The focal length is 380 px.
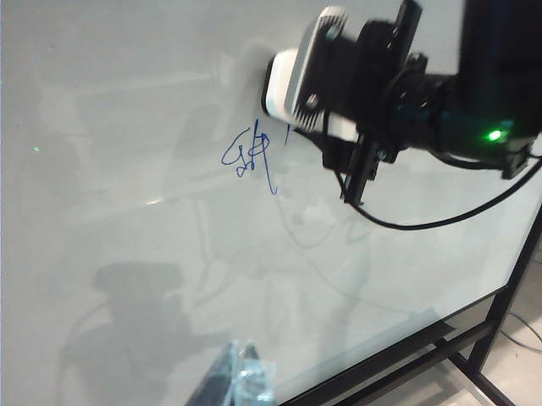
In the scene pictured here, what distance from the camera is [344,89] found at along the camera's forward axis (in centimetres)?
28.4

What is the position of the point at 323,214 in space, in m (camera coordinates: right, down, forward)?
(0.063, 0.014, 0.528)

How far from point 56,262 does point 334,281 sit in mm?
386

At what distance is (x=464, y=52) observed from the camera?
23.1 cm

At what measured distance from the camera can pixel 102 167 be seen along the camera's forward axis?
36.2 cm

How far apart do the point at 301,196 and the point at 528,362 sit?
47.23 inches

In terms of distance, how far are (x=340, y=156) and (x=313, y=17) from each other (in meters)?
0.158

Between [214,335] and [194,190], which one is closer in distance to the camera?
[194,190]

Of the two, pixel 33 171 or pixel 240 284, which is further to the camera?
pixel 240 284

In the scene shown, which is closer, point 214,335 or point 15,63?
point 15,63

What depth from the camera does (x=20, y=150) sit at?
0.324 metres

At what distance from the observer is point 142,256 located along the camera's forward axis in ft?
1.397

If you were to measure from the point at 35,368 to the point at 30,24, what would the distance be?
13.97 inches

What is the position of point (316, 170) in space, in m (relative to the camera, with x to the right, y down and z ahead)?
(0.048, -0.043, 0.486)

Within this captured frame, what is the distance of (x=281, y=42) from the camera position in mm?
390

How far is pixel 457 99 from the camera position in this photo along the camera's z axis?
0.244m

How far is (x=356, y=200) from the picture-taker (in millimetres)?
329

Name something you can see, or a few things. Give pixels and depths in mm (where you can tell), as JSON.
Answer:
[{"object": "eraser", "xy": [282, 83]}, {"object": "looping blue character", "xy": [251, 157], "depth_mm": 434}, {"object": "whiteboard", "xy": [102, 169], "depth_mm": 363}]
